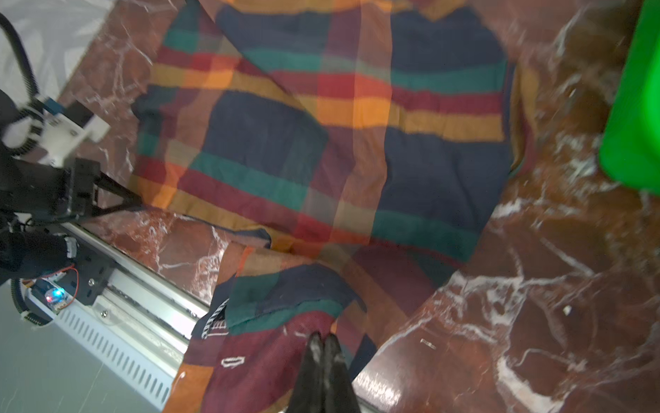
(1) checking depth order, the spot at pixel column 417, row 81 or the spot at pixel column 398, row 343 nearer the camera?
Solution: The spot at pixel column 398, row 343.
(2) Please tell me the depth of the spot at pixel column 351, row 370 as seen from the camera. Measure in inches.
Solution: About 10.9 inches.
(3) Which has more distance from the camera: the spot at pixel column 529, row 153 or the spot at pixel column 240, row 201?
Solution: The spot at pixel column 240, row 201.
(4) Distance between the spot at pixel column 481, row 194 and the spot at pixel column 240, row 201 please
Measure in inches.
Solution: About 12.4 inches.
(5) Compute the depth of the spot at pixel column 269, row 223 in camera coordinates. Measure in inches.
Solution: About 13.2 inches.
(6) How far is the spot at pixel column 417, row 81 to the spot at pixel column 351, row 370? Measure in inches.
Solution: About 14.2 inches.
